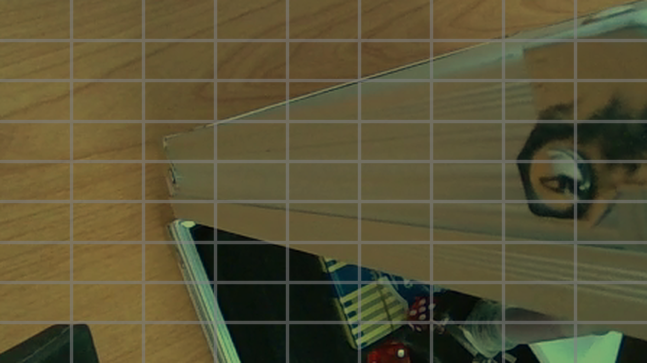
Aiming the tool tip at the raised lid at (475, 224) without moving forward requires 2 cm to the right and 3 cm up.
